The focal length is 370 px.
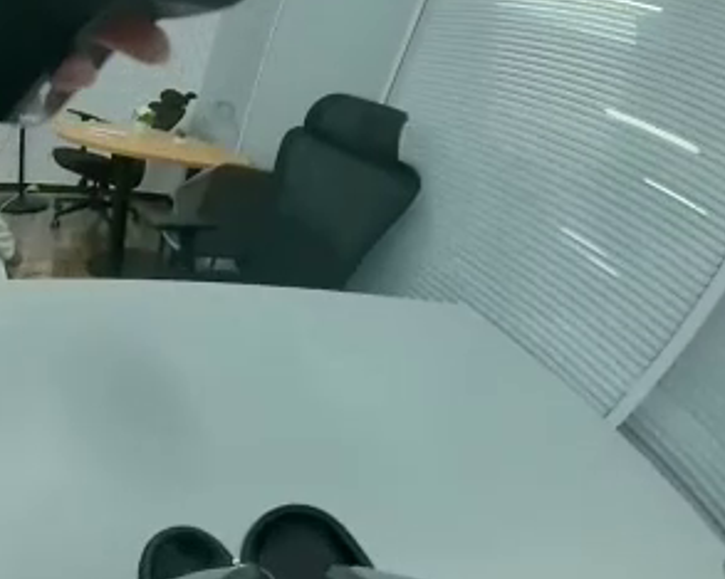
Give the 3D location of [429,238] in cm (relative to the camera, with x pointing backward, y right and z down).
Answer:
(-109.3, 19.1, -14.6)

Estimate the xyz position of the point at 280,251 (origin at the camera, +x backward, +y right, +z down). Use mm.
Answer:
(-1219, -264, -131)

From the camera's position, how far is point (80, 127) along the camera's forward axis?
136.4cm

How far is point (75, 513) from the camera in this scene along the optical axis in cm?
16.1

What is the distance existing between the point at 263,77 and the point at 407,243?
4.313 feet

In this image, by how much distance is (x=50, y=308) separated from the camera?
12.50 inches

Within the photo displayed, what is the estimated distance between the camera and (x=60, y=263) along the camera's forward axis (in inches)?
63.30

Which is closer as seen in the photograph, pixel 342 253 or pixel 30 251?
pixel 342 253

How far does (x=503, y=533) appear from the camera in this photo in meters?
0.302

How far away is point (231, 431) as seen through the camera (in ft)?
0.929

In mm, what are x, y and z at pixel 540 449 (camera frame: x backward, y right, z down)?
(-471, 254, 210)

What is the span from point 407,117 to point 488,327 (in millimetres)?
618

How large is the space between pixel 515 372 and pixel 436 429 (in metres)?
0.338

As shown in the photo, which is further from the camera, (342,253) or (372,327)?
(342,253)

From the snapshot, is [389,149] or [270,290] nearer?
[270,290]

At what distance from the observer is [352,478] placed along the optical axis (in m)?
0.292

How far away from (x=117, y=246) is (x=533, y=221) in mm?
1840

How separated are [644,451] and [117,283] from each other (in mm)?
968

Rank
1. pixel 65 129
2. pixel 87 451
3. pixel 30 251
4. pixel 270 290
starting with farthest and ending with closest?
pixel 30 251 > pixel 65 129 > pixel 270 290 > pixel 87 451

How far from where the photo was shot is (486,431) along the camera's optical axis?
17.74 inches

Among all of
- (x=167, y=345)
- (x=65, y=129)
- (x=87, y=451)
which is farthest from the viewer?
(x=65, y=129)

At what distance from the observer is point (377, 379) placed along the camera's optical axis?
45.3cm

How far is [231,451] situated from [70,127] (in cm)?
178.5
